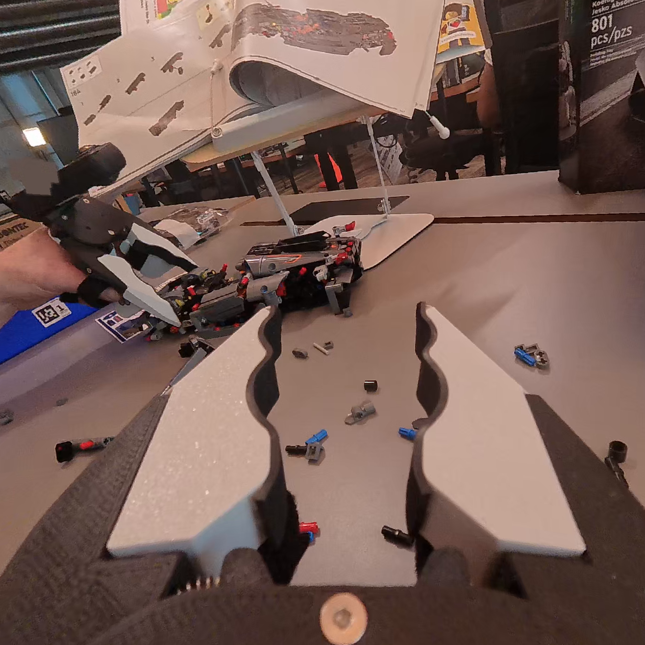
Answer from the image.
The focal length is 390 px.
Query: the spot at pixel (x=235, y=34) vs the spot at pixel (x=644, y=0), which is further away
Result: The spot at pixel (x=235, y=34), I'd say.
Query: the spot at pixel (x=93, y=449) vs the spot at pixel (x=254, y=580), which is further away
Result: The spot at pixel (x=93, y=449), I'd say.
Query: the spot at pixel (x=184, y=127) vs the spot at pixel (x=455, y=342), which is further away
Result: The spot at pixel (x=184, y=127), I'd say.
Query: What's the z-distance of the spot at pixel (x=489, y=156) from the camera in cm?
Result: 198.3 centimetres from the camera.
Query: what's the real distance the spot at pixel (x=93, y=449) to the spot at pixel (x=254, y=580)
I need it in cm.
Result: Close to 34.1 centimetres.
